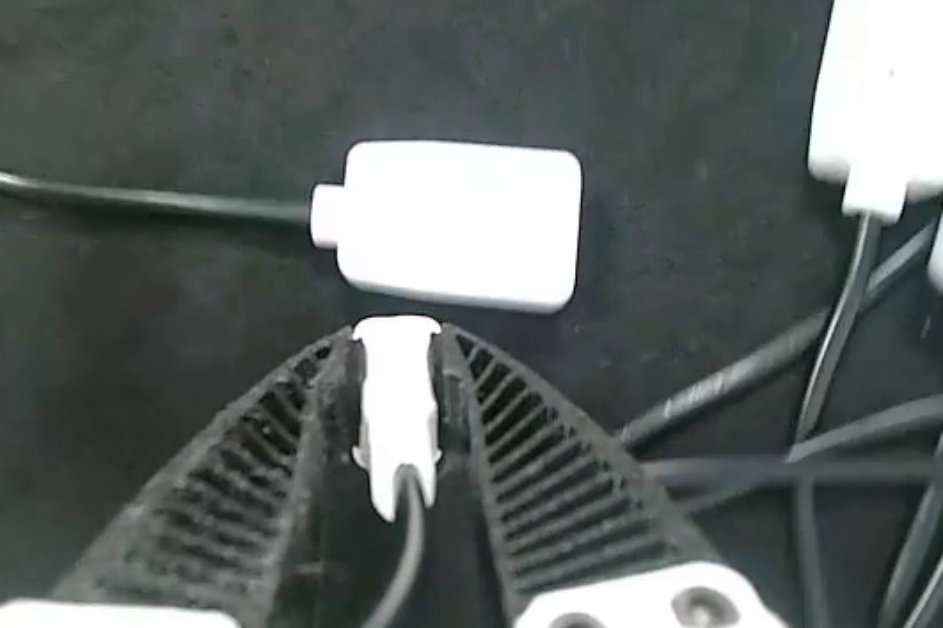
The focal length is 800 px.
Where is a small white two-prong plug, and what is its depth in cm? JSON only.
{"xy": [395, 408], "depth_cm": 12.4}
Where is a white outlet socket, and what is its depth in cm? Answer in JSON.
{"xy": [457, 226], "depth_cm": 16.9}
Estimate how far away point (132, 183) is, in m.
0.193
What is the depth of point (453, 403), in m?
0.121
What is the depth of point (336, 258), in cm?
18.8
